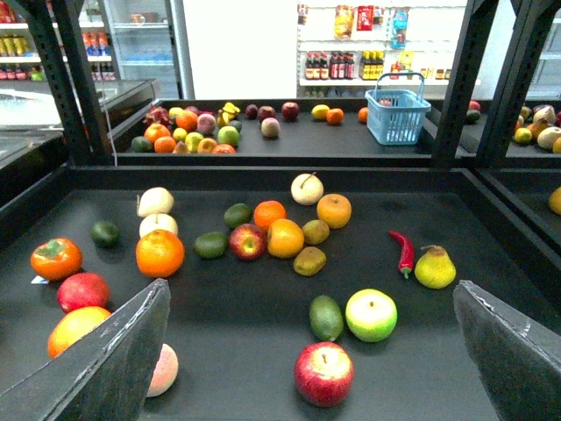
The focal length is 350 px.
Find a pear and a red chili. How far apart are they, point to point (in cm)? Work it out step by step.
Pear: at (436, 267), depth ~ 67.9 cm
Red chili: at (403, 253), depth ~ 76.7 cm
Difference across the image ~ 3.8 cm
Depth difference = 76.7 - 67.9 = 8.8 cm
Straight-line distance = sqrt(difference across the image**2 + depth difference**2) = sqrt(3.8**2 + 8.8**2) = 9.6 cm
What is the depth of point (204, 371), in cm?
54.2
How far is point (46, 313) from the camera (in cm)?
64.6
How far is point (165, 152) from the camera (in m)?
1.286
